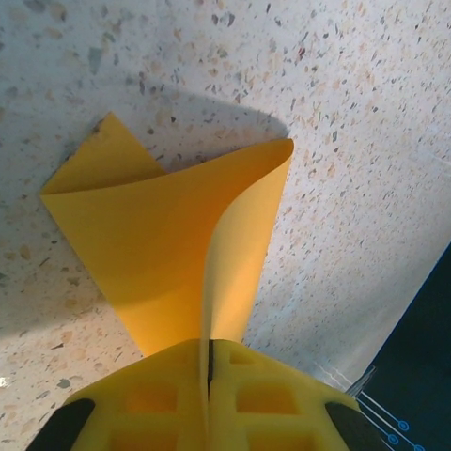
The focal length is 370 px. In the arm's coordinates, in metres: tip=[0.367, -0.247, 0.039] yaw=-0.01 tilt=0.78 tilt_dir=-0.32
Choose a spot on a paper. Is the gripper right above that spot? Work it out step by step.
Paper: at (171, 244)
Spot straight below the gripper: (157, 308)
Error right in the picture: about 0.007 m
Error up in the picture: about 0.020 m
Picture right, in the arm's axes = (cos(yaw), sin(yaw)) = (cos(-0.01), sin(-0.01)) = (1.000, -0.010)
Picture up, in the arm's axes = (-sin(yaw), cos(yaw)) = (0.010, 1.000)
Move = error right * picture right + error up * picture up = 0.007 * (1.000, -0.010) + 0.020 * (0.010, 1.000) = (0.007, 0.020) m
Target = tip + move = (0.367, -0.247) + (0.007, 0.020) = (0.374, -0.227) m
Distance to move = sqrt(0.007^2 + 0.020^2) = 0.021 m
Lined up (within 0.02 m)? 0.021 >= 0.02, so no
